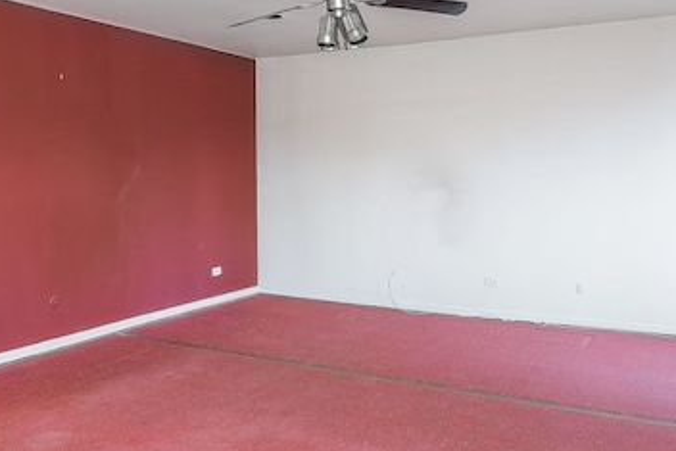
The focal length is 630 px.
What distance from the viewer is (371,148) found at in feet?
20.1

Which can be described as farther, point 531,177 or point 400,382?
point 531,177

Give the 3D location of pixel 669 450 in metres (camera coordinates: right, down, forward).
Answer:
(1.58, 1.07, 2.99)

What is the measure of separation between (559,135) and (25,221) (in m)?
4.18

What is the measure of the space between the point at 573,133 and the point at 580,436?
109 inches

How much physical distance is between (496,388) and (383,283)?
244 centimetres

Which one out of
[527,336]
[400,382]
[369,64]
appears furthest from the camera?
[369,64]

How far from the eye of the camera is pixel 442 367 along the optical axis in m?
4.28

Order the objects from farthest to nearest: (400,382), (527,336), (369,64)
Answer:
(369,64), (527,336), (400,382)

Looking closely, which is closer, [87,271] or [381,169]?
[87,271]

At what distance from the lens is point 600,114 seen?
16.4ft

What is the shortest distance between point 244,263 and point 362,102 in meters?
2.09

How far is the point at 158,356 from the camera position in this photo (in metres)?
4.68

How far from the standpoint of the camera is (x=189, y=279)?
19.8ft

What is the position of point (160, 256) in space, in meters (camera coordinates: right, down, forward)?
(-1.56, 0.26, 5.73)

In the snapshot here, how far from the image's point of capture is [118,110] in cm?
527

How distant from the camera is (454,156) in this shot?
18.6 feet

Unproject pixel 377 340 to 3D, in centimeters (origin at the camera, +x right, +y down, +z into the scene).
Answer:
(32, 89, 498)

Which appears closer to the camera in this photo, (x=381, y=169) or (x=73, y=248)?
(x=73, y=248)

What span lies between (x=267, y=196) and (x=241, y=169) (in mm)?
416

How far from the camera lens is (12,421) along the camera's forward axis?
11.6 feet

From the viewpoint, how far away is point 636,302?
4996 millimetres

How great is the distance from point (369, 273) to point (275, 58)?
2452mm
